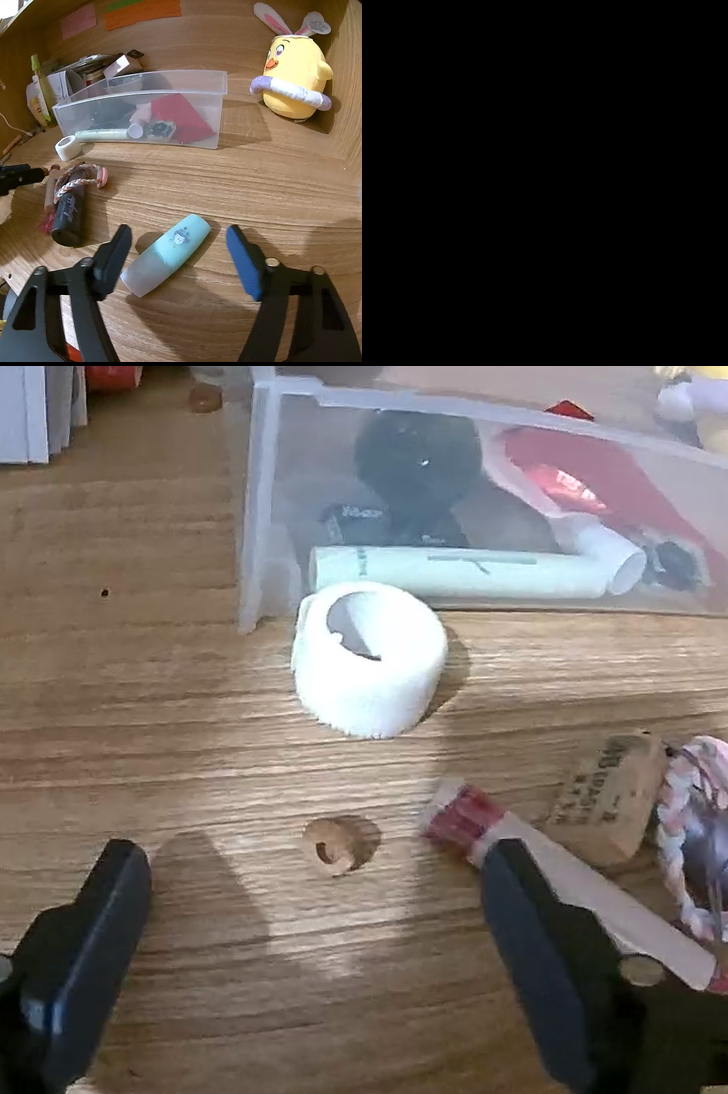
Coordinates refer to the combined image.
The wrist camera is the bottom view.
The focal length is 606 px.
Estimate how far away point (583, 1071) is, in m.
0.06
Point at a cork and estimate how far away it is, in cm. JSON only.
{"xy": [608, 799], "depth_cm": 13.4}
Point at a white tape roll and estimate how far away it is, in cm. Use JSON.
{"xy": [369, 674], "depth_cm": 14.4}
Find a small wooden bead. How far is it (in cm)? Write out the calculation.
Pixel: (334, 843)
Edges: (309, 824), (352, 868)
Apparent size = sqrt((352 - 309)^2 + (868 - 824)^2) = 62 px
True size ≈ 1.4 cm
Depth = focal length * true size / apparent size = 606 * 1.4 / 62 = 13.7 cm
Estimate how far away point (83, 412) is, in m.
0.25
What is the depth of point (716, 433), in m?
0.25
